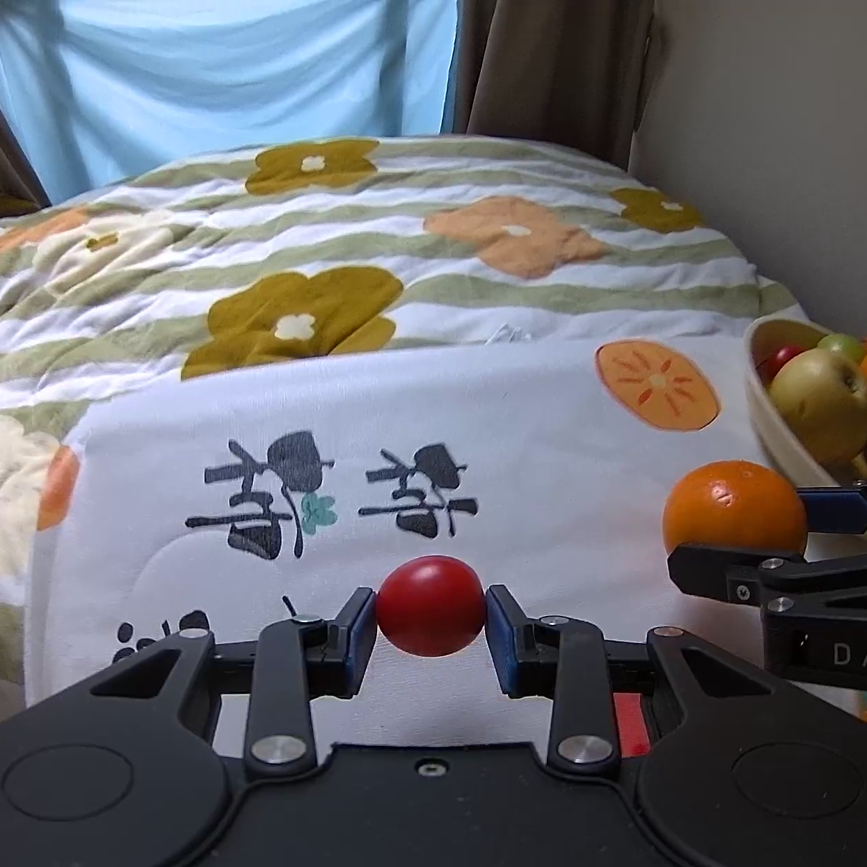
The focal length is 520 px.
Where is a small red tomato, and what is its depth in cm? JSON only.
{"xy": [431, 610], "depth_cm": 13.8}
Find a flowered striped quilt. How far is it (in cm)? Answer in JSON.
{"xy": [253, 255], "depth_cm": 69.2}
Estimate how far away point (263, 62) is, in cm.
96.1
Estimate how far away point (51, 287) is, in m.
0.626
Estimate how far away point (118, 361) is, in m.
0.558
